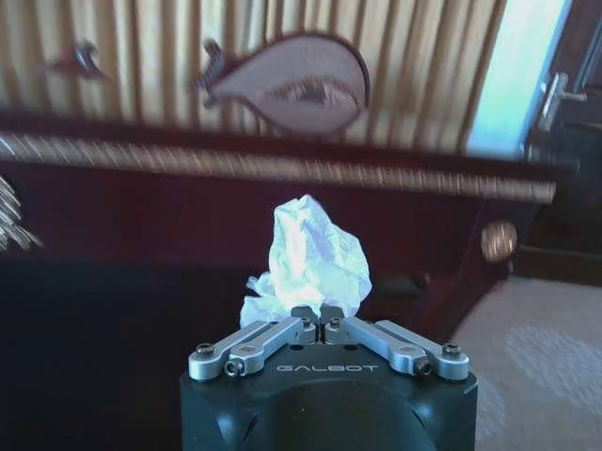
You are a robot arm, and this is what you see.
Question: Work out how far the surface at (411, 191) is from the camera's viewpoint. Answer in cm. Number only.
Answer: 38.0

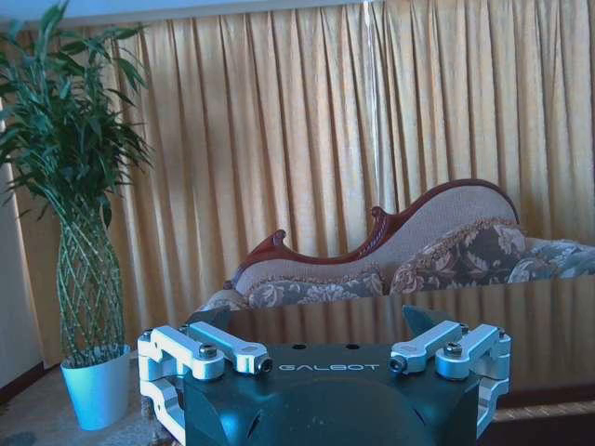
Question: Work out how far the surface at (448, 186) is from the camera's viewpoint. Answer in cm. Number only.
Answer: 205.7

